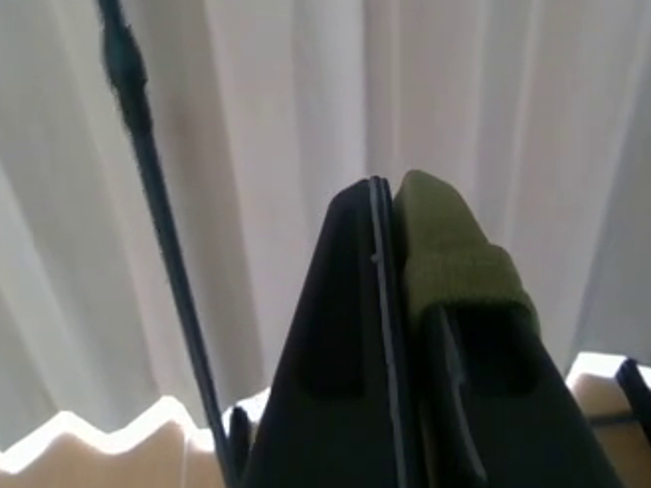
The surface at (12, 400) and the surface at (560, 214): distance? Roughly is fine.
990mm
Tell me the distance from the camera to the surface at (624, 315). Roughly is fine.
1155mm
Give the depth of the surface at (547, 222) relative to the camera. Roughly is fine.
984mm
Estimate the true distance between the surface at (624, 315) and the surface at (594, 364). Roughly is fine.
163mm
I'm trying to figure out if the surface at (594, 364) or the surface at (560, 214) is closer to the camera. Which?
The surface at (560, 214)
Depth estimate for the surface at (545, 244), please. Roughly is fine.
1014mm
